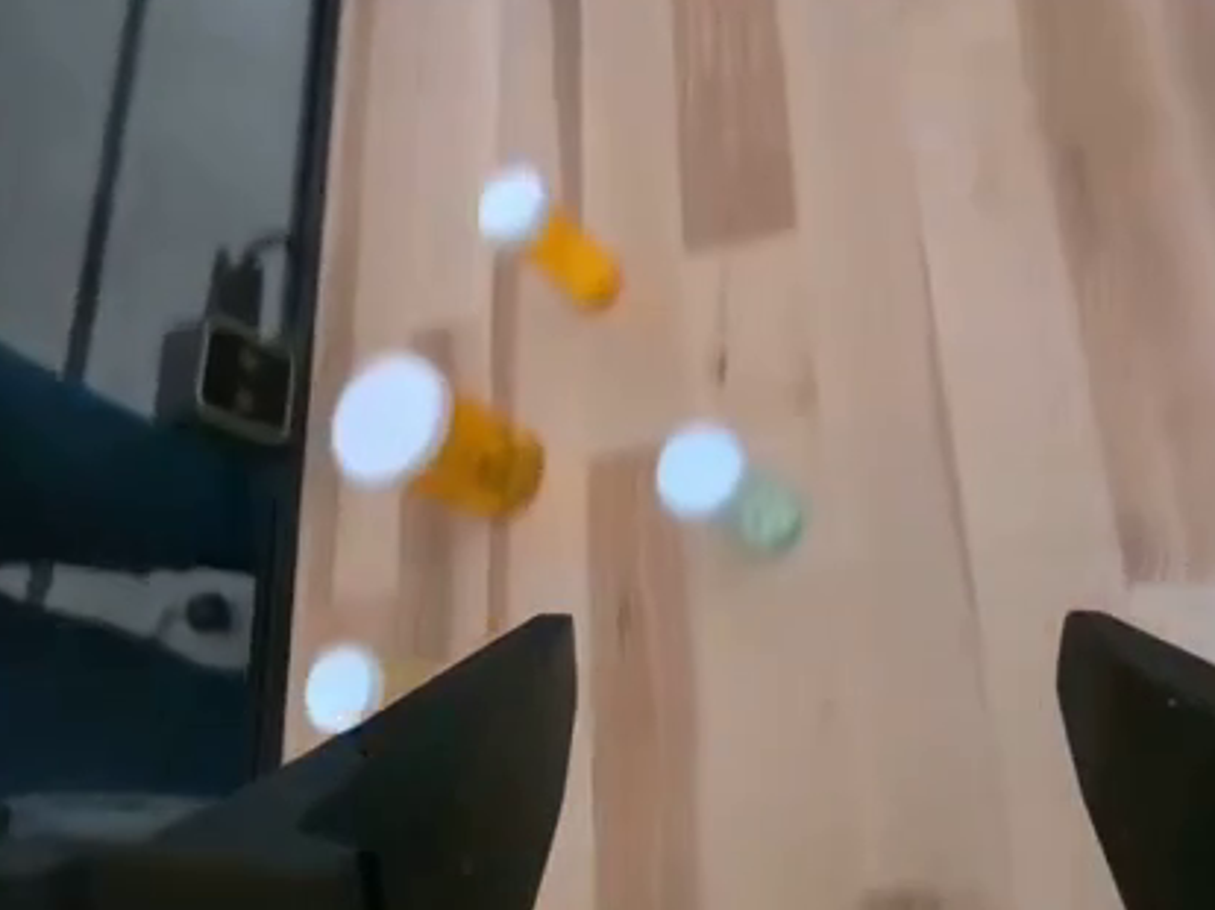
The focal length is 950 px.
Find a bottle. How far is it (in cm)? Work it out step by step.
Position in the image: (424, 438)
Edges: (338, 408), (543, 458)
Size in pixels = √((543 − 338)² + (458 − 408)²) = 211 px
True size ≈ 7.6 cm
Distance = focal length × true size / size in pixels = 950 × 7.6 / 211 = 34.2 cm
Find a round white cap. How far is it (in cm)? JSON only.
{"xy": [344, 676], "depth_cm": 30.2}
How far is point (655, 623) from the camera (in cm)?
33.2
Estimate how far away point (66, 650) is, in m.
0.783
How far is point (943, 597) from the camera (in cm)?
29.6
